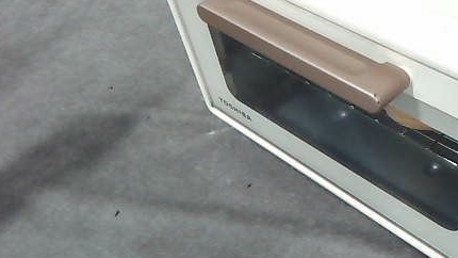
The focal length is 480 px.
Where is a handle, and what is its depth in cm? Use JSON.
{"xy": [369, 83], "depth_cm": 24.1}
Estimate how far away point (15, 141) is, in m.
0.516
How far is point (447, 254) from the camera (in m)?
0.350
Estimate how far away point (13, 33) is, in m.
0.629
